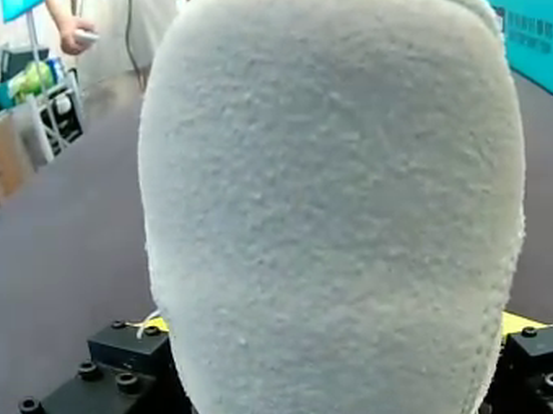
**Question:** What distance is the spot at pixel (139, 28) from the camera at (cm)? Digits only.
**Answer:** 84.3

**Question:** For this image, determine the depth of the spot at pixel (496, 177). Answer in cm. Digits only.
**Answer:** 4.4

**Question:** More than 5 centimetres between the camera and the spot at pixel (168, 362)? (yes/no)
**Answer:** Yes

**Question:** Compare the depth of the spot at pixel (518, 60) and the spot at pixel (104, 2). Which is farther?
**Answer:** spot at pixel (104, 2)

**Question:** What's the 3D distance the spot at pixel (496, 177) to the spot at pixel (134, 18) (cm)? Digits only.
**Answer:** 105.2

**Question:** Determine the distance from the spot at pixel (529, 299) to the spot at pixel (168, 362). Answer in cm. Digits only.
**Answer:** 14.3

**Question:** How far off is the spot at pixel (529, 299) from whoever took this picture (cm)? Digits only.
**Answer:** 11.7

